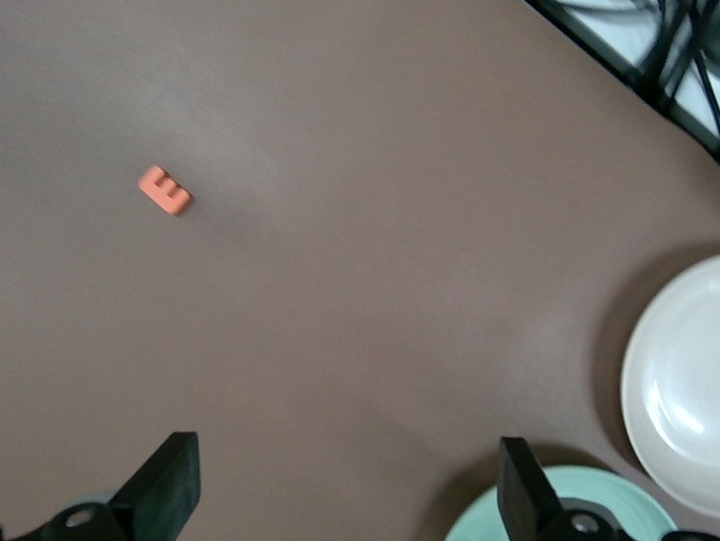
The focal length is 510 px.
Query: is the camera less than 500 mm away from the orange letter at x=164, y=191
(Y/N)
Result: Y
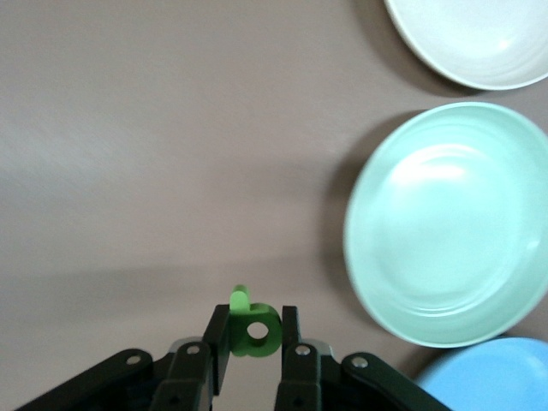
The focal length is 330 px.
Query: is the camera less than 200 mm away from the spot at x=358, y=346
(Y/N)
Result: N
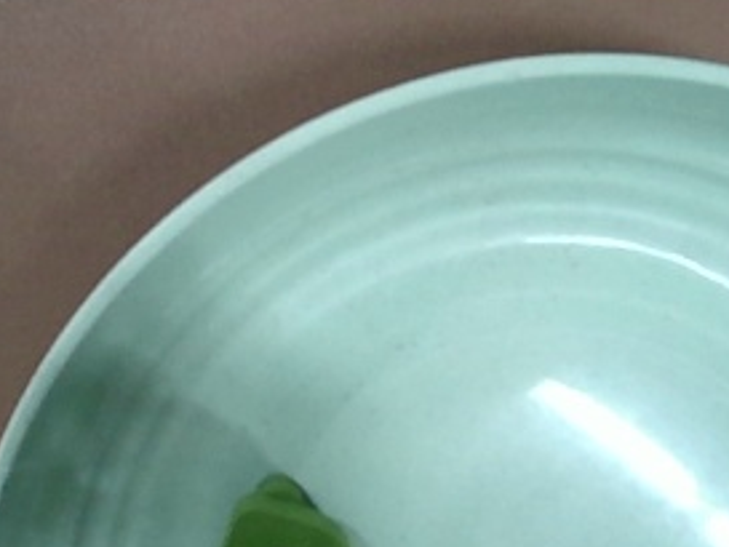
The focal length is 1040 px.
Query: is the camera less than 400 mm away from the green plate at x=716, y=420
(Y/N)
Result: Y
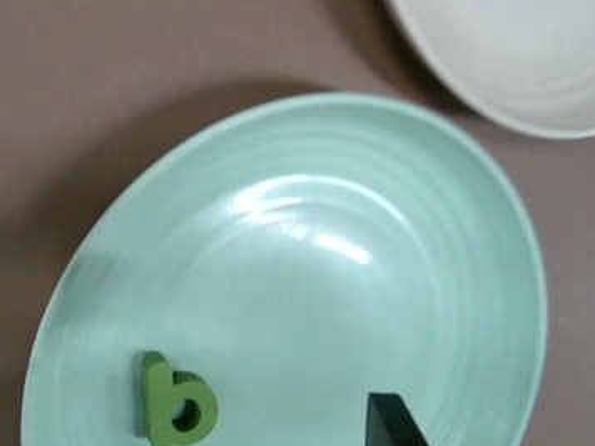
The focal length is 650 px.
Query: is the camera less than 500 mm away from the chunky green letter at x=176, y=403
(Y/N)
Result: Y
